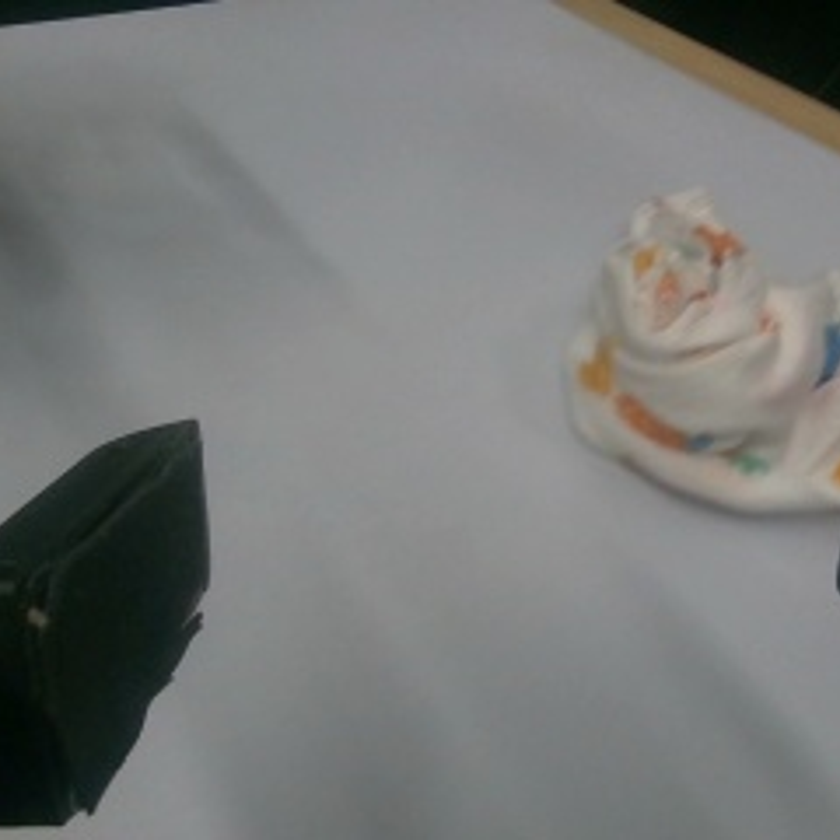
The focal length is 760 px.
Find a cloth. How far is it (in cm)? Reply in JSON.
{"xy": [733, 369], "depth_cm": 22.6}
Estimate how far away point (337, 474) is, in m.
0.244
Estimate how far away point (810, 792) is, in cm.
18.4
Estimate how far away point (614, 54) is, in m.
0.503
